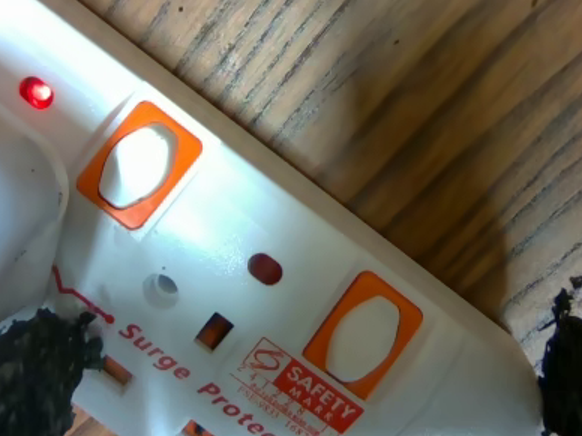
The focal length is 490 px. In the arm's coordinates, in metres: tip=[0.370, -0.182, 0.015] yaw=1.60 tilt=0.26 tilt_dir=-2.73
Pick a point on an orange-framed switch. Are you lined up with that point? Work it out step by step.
Orange-framed switch: at (371, 294)
Spot straight below the gripper: (314, 344)
Error right in the picture ≈ 0.011 m
Error up in the picture ≈ 0.010 m
Picture right, in the arm's axes = (cos(yaw), sin(yaw)) = (cos(1.60), sin(1.60)) = (-0.029, 1.000)
Picture up, in the arm's axes = (-sin(yaw), cos(yaw)) = (-1.000, -0.029)
Move = error right * picture right + error up * picture up = 0.011 * (-0.029, 1.000) + 0.010 * (-1.000, -0.029) = (-0.010, 0.011) m
New position = tip + move = (0.370, -0.182) + (-0.010, 0.011) = (0.360, -0.171) m
Length of the move = sqrt((-0.010)^2 + 0.011^2) = 0.015 m
Lined up (within 0.02 m)? 0.015 < 0.02, so yes
